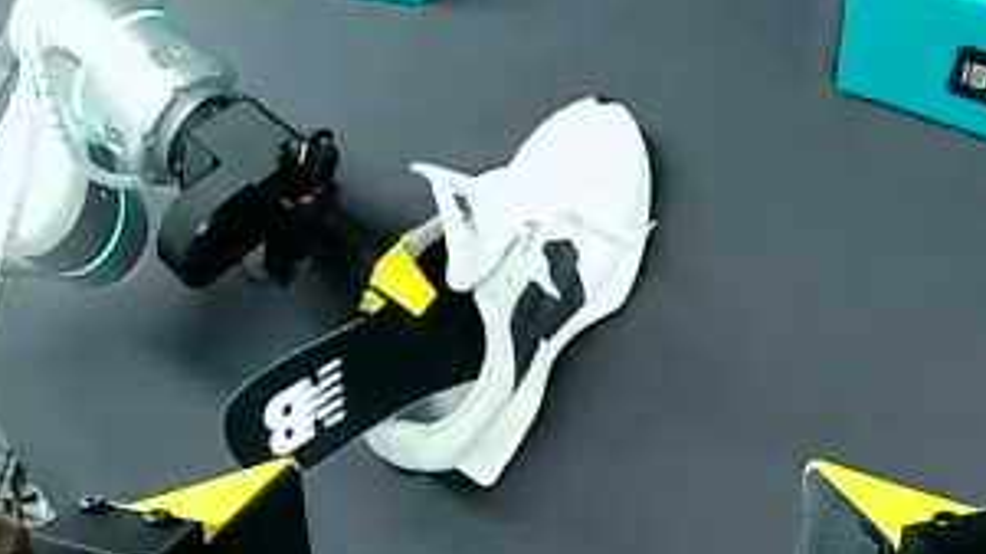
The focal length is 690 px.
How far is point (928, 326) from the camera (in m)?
0.406
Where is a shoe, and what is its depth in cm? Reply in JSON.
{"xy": [545, 234], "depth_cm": 43.7}
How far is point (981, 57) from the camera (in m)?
0.373
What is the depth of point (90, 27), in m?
0.407
